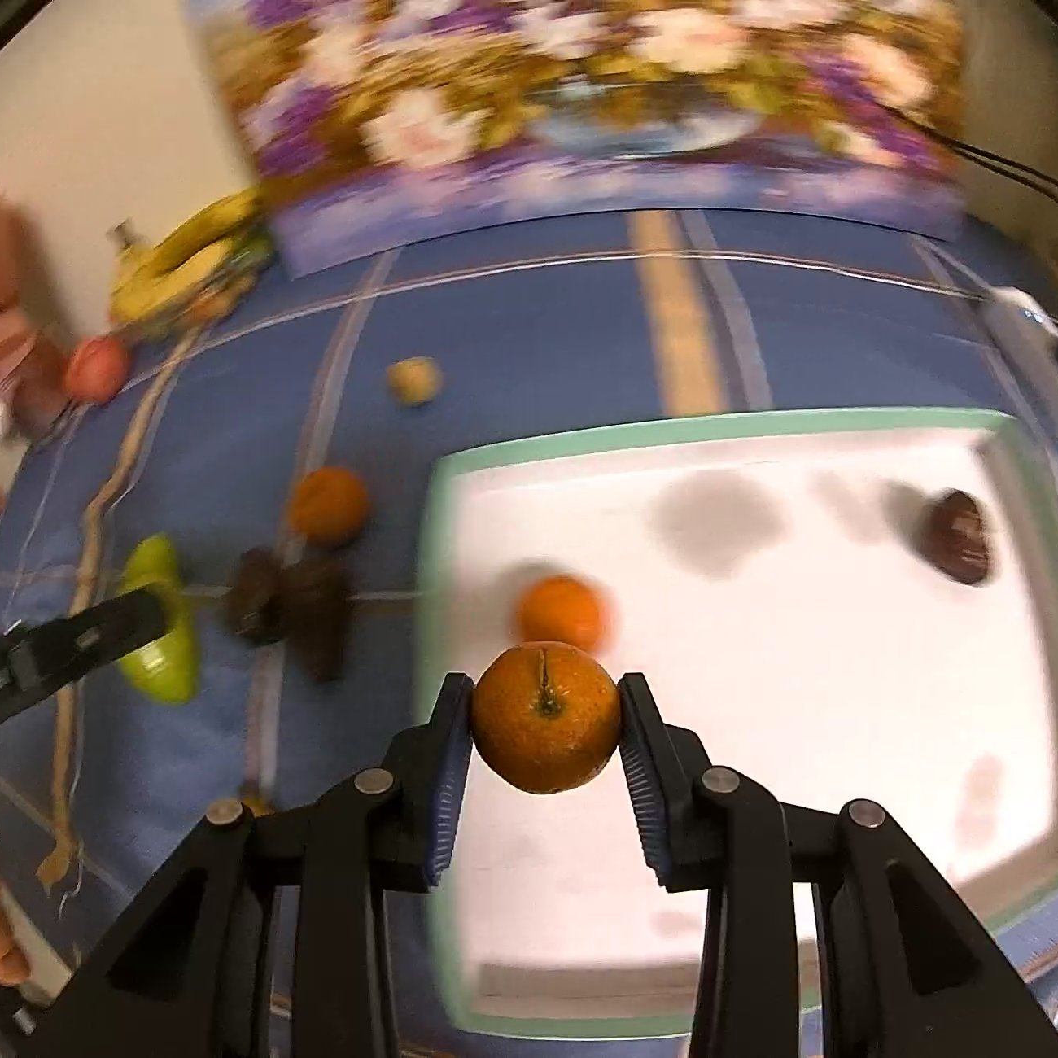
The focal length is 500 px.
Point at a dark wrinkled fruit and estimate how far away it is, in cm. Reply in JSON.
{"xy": [955, 541], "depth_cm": 15.3}
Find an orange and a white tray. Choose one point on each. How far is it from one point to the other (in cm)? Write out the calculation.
Orange: at (544, 706), depth ≈ 10.3 cm
White tray: at (784, 622), depth ≈ 17.9 cm
Gap across the image ≈ 9.6 cm
Depth gap = 17.9 - 10.3 = 7.6 cm
Distance = √(gap across the image² + depth gap²) = √(9.6² + 7.6²) = 12.2 cm
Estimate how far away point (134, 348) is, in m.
0.383
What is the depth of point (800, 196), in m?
0.266
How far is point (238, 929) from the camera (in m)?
0.045
